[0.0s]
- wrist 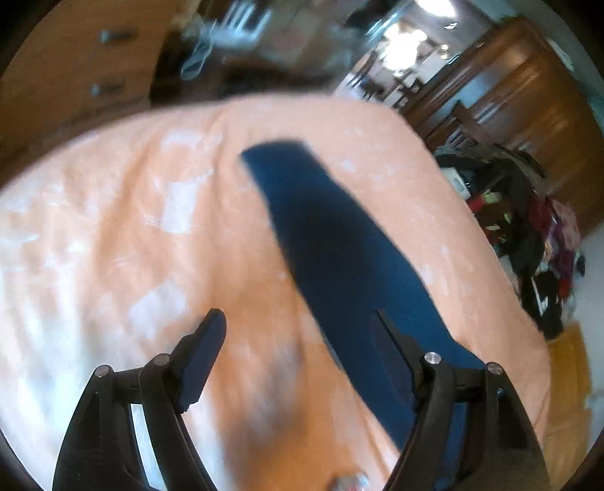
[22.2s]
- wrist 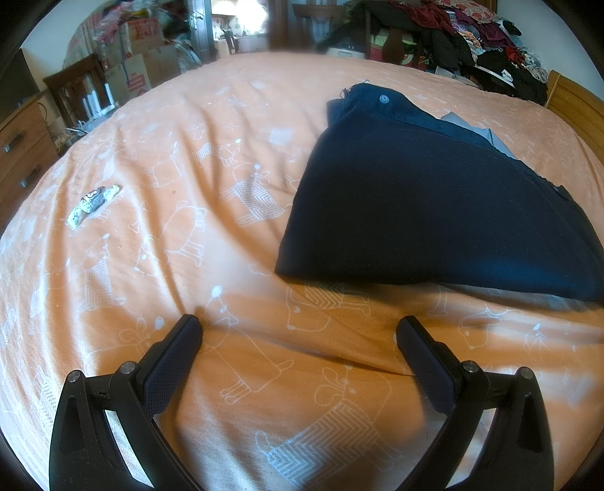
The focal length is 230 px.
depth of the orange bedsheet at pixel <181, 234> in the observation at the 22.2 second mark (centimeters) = 13.7
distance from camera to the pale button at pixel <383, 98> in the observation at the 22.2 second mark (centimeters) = 20.9
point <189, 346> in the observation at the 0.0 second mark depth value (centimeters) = 8.0
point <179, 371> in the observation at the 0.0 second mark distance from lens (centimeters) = 6.5
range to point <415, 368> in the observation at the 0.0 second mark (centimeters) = 6.9
